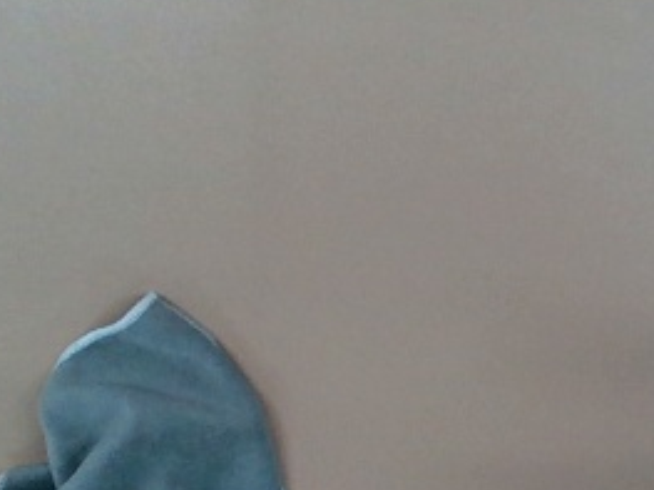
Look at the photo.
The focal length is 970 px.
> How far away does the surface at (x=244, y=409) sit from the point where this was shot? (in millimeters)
approximately 598mm
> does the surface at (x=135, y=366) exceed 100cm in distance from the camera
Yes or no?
no
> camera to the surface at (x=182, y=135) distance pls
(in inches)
approximately 22.7in
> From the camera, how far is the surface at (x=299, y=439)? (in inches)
approximately 23.7in
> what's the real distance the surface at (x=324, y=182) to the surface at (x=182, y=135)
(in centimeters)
approximately 8.6cm
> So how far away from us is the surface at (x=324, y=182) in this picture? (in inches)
approximately 22.7in
